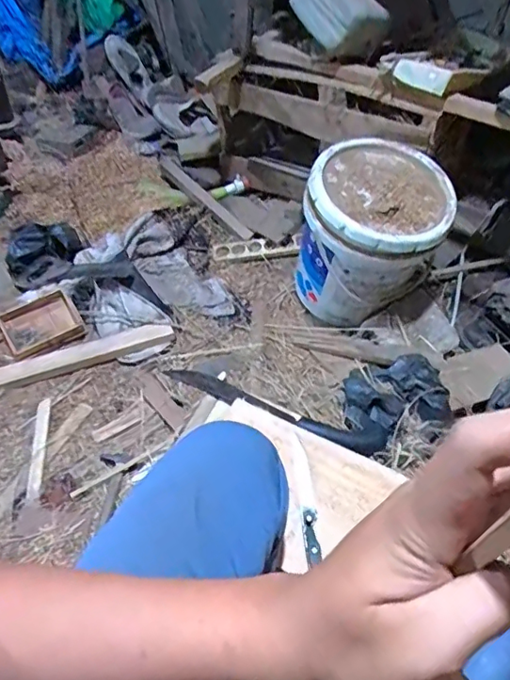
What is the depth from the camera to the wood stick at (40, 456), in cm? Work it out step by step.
Edge pixels: (45, 398), (32, 501)
Actual size across the line of sight ≈ 20.1 cm
Size in pixels = √((45 − 32)² + (501 − 398)²) = 104 px
Focal length ≈ 530 px
Depth = focal length × actual size ÷ size in pixels = 530 × 20.1 ÷ 104 = 102.4 cm
